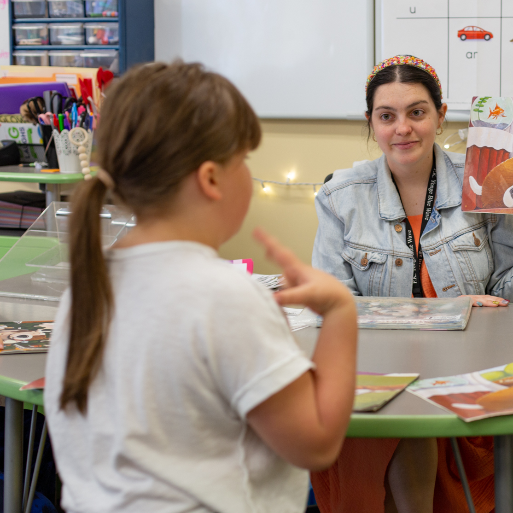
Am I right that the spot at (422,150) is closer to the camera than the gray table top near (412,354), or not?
no

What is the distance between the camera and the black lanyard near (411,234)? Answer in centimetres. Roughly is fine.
262 centimetres.

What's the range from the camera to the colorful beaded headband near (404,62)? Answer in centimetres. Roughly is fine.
About 262 centimetres.

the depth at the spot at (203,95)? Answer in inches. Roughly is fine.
About 55 inches.

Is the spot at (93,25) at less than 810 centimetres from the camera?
yes

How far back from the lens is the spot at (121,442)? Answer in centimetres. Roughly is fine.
Close to 137 centimetres.

